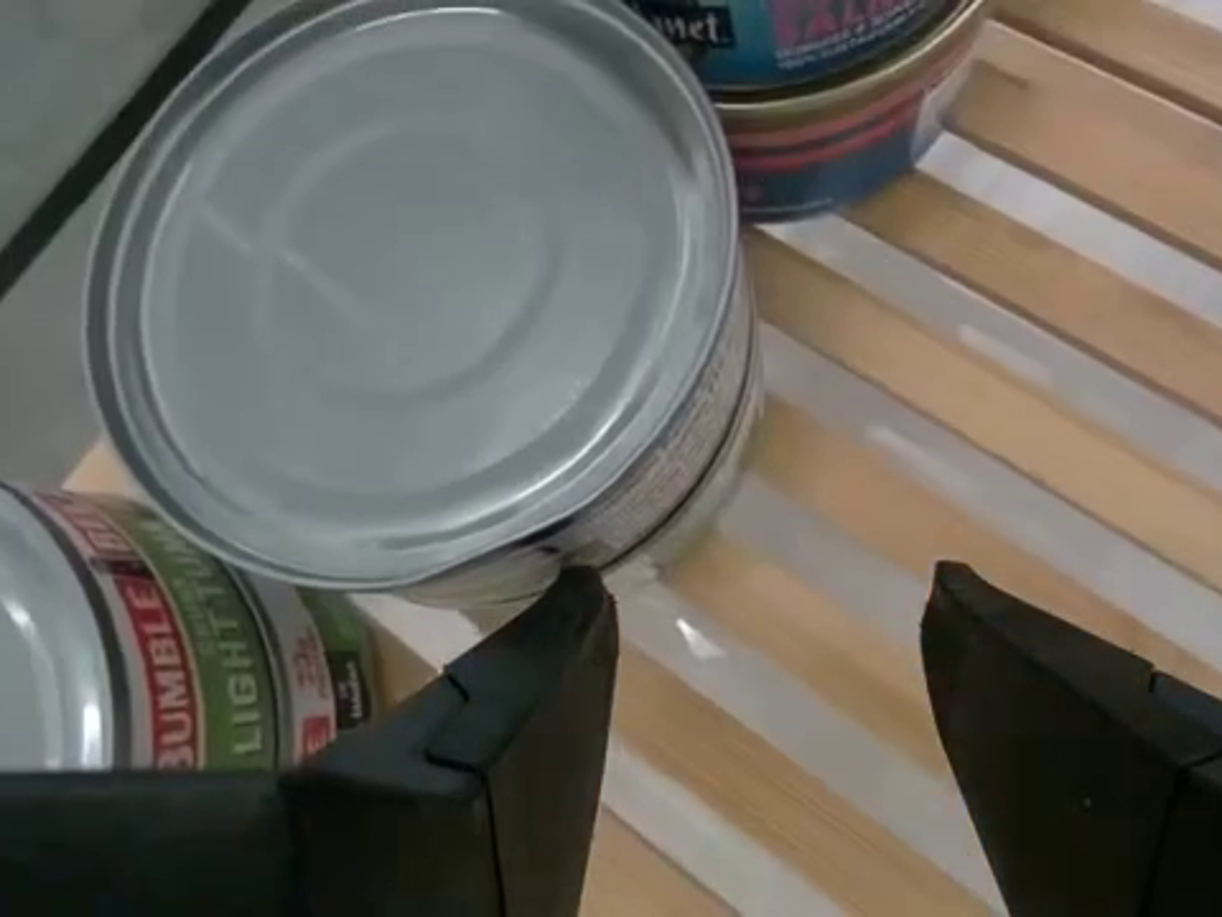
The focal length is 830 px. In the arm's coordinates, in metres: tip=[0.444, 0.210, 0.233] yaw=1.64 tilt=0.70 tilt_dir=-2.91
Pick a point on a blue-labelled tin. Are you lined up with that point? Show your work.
Blue-labelled tin: pixel (823, 64)
Where the gripper would land if lowered vertically: (778, 650)
Gap right in the picture ≈ 0.011 m
Gap up in the picture ≈ 0.076 m
Picture right, in the arm's axes = (cos(yaw), sin(yaw)) = (cos(1.64), sin(1.64)) = (-0.069, 0.998)
Picture up, in the arm's axes = (-sin(yaw), cos(yaw)) = (-0.998, -0.069)
Move = gap right · picture right + gap up · picture up = 0.011 · (-0.069, 0.998) + 0.076 · (-0.998, -0.069) = (-0.077, 0.006) m
New position = tip + move = (0.444, 0.210) + (-0.077, 0.006) = (0.367, 0.216) m
Distance to move = √((-0.077)² + 0.006²) = 0.077 m
Lined up (within 0.02 m)? 0.077 ≥ 0.02, so no
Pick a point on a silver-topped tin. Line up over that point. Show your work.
Silver-topped tin: pixel (441, 291)
Where the gripper would land if lowered vertically: (778, 650)
Gap right in the picture ≈ -0.040 m
Gap up in the picture ≈ 0.039 m
Picture right, in the arm's axes = (cos(yaw), sin(yaw)) = (cos(1.64), sin(1.64)) = (-0.069, 0.998)
Picture up, in the arm's axes = (-sin(yaw), cos(yaw)) = (-0.998, -0.069)
Move = gap right · picture right + gap up · picture up = -0.040 · (-0.069, 0.998) + 0.039 · (-0.998, -0.069) = (-0.036, -0.043) m
New position = tip + move = (0.444, 0.210) + (-0.036, -0.043) = (0.408, 0.167) m
Distance to move = √((-0.036)² + (-0.043)²) = 0.056 m
Lined up to begin with (within 0.02 m)? 0.056 ≥ 0.02, so no
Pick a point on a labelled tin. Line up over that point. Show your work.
Labelled tin: pixel (21, 676)
Where the gripper would land if lowered vertically: (778, 650)
Gap right in the picture ≈ -0.084 m
Gap up in the picture ≈ -0.010 m
Picture right, in the arm's axes = (cos(yaw), sin(yaw)) = (cos(1.64), sin(1.64)) = (-0.069, 0.998)
Picture up, in the arm's axes = (-sin(yaw), cos(yaw)) = (-0.998, -0.069)
Move = gap right · picture right + gap up · picture up = -0.084 · (-0.069, 0.998) + (-0.010) · (-0.998, -0.069) = (0.016, -0.083) m
New position = tip + move = (0.444, 0.210) + (0.016, -0.083) = (0.460, 0.127) m
Distance to move = √(0.016² + (-0.083)²) = 0.085 m
Lined up to begin with (within 0.02 m)? 0.085 ≥ 0.02, so no
